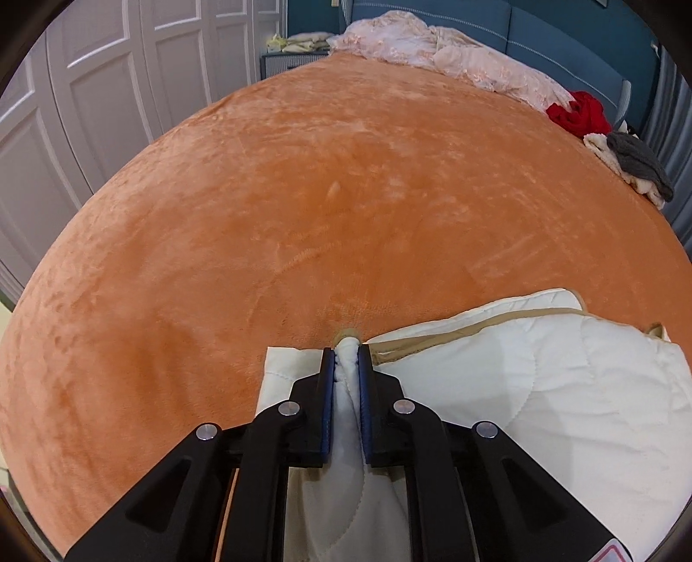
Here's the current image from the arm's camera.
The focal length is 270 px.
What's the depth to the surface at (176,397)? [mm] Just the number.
110
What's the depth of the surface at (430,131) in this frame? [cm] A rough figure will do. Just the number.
33
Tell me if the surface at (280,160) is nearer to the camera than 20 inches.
Yes
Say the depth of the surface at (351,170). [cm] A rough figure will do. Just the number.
24
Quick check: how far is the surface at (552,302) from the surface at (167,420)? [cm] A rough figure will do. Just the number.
25
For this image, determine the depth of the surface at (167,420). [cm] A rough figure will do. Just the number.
10
